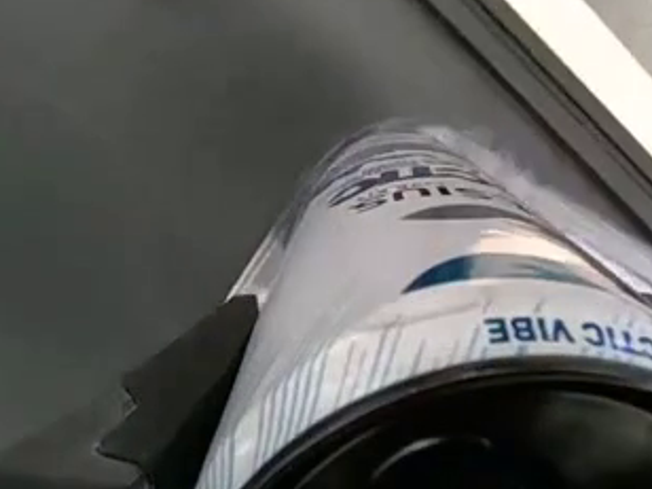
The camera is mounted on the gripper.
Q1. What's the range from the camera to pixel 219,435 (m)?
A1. 0.070 m

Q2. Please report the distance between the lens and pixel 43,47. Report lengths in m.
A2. 0.253 m

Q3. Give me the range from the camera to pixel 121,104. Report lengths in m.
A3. 0.261 m

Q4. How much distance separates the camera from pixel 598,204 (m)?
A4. 0.276 m

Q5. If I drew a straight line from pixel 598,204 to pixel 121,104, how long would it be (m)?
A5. 0.194 m

